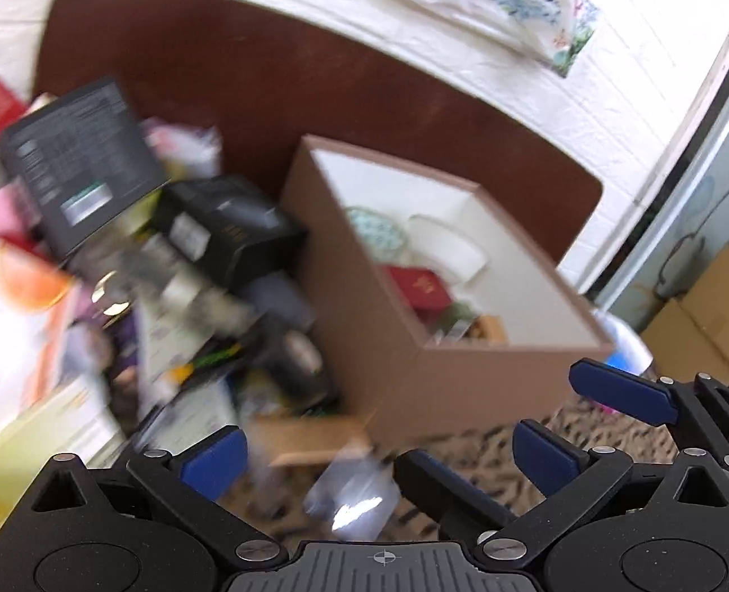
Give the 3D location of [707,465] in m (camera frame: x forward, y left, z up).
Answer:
(0.066, -0.078, -0.037)

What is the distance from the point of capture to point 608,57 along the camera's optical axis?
1.749 feet

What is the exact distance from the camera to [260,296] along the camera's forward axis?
33.9 cm

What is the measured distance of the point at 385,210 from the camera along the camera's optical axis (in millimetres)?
540

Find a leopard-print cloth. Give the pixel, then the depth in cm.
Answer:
[477, 452], 34.7 cm

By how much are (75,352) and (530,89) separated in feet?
2.071

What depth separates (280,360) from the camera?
0.263 meters

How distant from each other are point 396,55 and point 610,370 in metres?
0.405

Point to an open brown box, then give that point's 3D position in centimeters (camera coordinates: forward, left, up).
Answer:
(455,373), at (27.1, -6.0, -5.1)

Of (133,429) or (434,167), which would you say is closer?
(133,429)

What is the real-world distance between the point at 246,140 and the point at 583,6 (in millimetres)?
476

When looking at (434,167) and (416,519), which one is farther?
(434,167)

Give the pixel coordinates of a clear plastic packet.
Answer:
(353, 497)

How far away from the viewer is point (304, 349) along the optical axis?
30.4cm

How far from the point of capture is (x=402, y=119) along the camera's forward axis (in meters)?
0.475

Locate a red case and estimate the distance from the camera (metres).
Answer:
(421, 286), 0.459 metres

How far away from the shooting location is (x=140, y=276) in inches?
10.61

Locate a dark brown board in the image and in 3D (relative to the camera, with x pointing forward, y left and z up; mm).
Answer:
(308, 92), at (417, 61, 221)

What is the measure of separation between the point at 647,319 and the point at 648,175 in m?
0.702

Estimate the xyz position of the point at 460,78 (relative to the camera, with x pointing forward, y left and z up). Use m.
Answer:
(0.494, -0.123, 0.290)

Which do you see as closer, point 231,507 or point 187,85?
point 231,507

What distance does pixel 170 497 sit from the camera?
0.071 m
